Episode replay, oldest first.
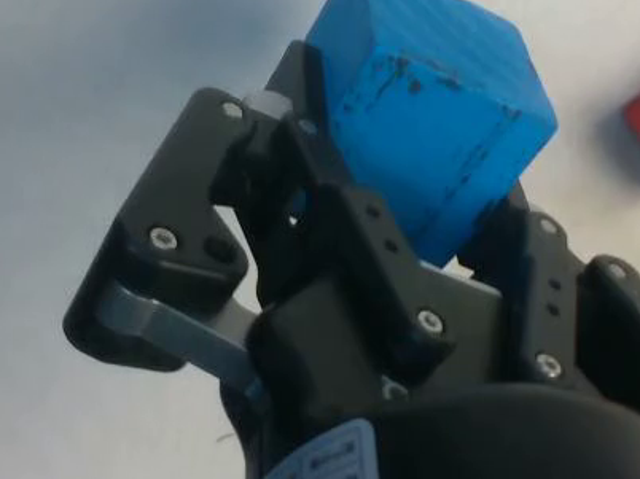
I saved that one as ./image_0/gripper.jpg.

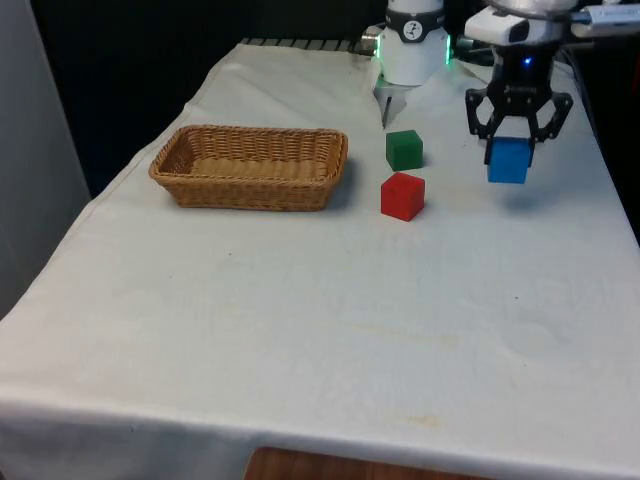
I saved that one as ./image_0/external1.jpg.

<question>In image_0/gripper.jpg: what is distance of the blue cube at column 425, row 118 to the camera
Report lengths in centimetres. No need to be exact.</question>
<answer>20 cm.</answer>
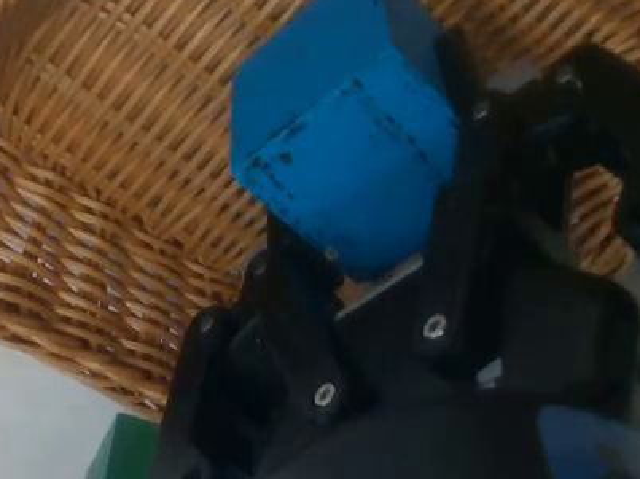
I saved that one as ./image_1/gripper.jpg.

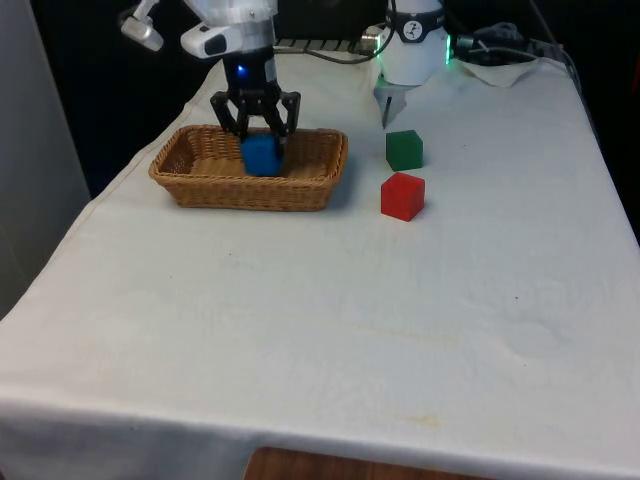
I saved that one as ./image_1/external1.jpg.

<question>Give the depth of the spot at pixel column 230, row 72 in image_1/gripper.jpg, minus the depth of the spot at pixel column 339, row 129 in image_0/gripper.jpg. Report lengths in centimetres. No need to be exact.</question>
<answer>8 cm.</answer>
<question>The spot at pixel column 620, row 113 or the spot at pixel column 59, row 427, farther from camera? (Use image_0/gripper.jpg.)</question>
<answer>The spot at pixel column 59, row 427.</answer>
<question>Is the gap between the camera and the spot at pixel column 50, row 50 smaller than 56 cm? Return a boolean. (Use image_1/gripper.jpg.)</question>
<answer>True</answer>
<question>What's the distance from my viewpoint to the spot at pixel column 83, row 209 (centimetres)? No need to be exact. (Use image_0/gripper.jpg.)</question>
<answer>36 cm.</answer>
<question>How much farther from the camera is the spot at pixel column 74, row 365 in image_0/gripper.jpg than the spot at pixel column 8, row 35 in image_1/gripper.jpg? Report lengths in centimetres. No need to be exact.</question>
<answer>15 cm.</answer>
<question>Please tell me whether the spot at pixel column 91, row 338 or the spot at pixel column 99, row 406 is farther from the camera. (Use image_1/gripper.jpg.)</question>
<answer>The spot at pixel column 99, row 406.</answer>
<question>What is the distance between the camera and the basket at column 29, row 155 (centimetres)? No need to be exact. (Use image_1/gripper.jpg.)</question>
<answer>31 cm.</answer>
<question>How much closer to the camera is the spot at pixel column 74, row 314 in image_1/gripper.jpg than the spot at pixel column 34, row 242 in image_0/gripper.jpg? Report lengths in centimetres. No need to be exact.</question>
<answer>6 cm.</answer>
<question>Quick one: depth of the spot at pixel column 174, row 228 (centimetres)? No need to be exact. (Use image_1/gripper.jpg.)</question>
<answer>33 cm.</answer>
